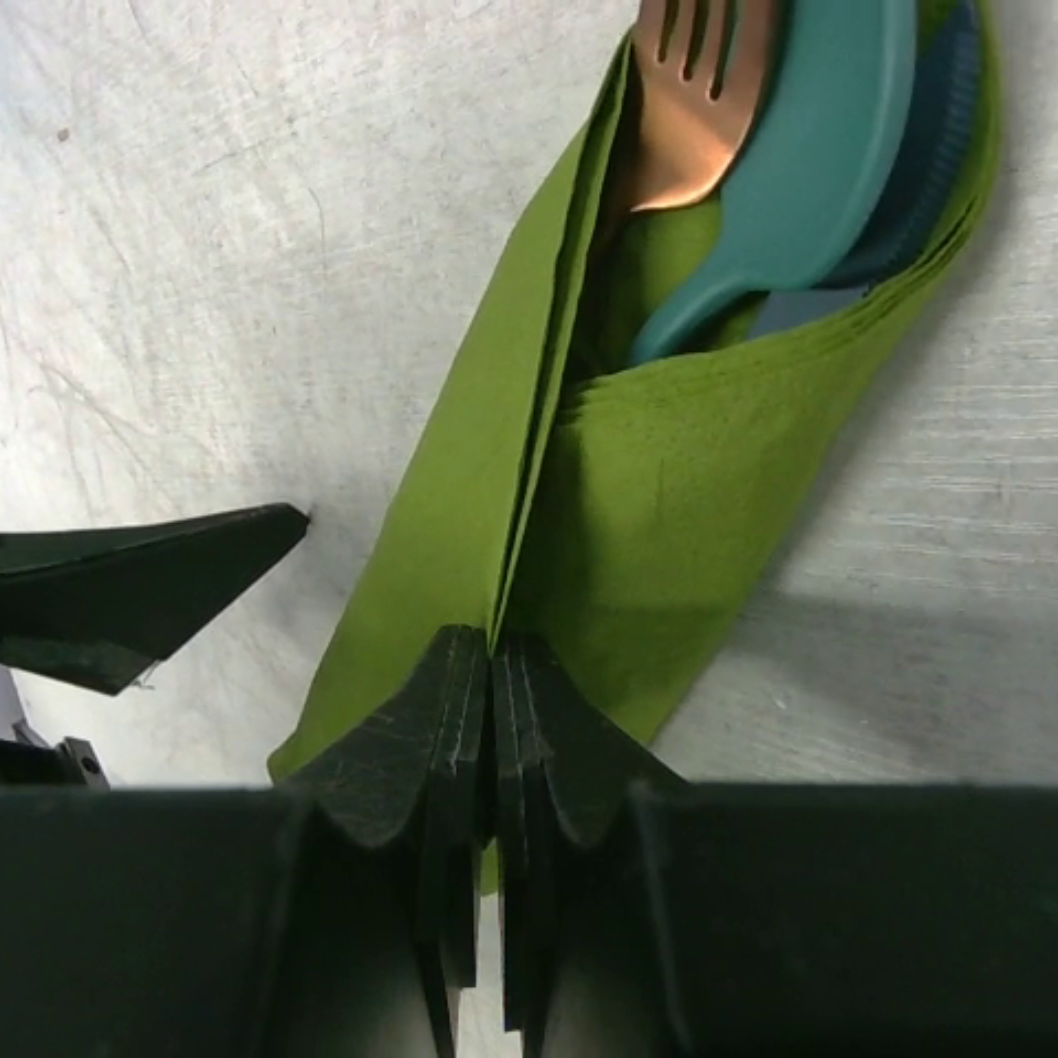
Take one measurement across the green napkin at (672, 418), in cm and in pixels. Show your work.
Actual span: about 5.7 cm
Edge pixels: (481, 307), (801, 494)
Span in pixels = sqrt((801 - 481)^2 + (494 - 307)^2) = 371 px
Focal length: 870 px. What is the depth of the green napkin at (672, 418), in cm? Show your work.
Distance = focal length * actual span / span in pixels = 870 * 5.7 / 371 = 13.4 cm
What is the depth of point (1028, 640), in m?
0.116
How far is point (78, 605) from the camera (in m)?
0.217
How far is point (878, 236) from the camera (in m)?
0.104
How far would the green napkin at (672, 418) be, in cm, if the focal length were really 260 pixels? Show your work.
Distance = focal length * actual span / span in pixels = 260 * 5.7 / 371 = 4.0 cm
